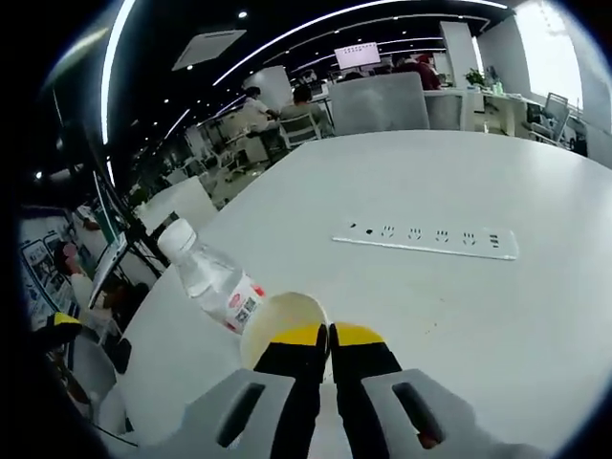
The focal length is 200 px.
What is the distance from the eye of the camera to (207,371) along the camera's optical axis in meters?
0.21

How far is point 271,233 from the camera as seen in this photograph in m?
0.42

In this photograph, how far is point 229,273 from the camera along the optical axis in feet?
0.52

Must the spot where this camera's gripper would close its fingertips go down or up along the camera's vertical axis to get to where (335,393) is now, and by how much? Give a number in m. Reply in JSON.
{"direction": "down", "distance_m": 0.115}

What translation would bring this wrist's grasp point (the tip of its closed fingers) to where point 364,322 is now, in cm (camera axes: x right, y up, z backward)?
(3.9, -5.2, -9.3)

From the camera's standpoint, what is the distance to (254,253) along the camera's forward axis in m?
0.39

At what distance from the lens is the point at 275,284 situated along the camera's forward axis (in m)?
0.31

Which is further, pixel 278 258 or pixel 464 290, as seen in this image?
pixel 278 258

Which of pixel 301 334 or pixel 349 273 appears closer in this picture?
pixel 301 334

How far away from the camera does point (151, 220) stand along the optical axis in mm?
1356

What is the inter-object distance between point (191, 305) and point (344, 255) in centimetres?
31.5

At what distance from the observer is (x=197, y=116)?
3.96 metres

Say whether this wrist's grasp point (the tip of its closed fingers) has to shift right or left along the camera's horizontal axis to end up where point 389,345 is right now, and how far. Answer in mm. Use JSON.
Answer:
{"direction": "right", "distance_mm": 63}

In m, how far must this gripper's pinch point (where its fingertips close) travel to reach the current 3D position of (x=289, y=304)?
0.04

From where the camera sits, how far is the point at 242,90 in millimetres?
3916

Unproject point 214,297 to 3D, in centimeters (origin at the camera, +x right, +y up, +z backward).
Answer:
(-9.5, -5.8, -15.4)

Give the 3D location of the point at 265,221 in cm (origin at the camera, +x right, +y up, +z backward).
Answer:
(-13.6, 2.7, -46.9)

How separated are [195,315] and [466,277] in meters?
0.44

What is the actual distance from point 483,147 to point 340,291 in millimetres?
635

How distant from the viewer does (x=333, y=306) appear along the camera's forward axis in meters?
0.25

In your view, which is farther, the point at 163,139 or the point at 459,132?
the point at 163,139

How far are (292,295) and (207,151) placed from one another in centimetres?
568.1

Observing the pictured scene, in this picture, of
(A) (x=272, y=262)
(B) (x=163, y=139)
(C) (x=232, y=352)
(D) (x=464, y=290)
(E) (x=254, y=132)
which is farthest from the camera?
(B) (x=163, y=139)

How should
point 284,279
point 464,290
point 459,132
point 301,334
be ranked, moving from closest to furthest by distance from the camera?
point 301,334, point 464,290, point 284,279, point 459,132

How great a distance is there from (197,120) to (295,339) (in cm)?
600.3

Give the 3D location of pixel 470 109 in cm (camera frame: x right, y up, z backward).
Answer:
(199.6, 165.6, -177.2)

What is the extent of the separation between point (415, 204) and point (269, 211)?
0.34m
